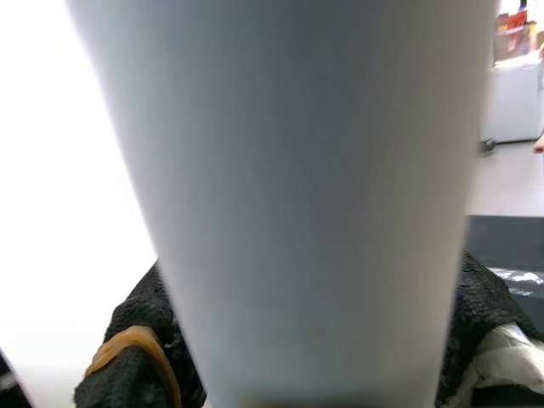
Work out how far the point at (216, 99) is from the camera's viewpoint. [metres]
0.046 metres
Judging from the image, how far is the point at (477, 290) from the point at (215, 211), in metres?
0.050 metres
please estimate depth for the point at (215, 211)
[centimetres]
5.1 centimetres
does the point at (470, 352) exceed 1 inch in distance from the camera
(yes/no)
yes
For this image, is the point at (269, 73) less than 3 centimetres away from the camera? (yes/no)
no
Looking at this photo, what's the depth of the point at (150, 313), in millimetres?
63 millimetres
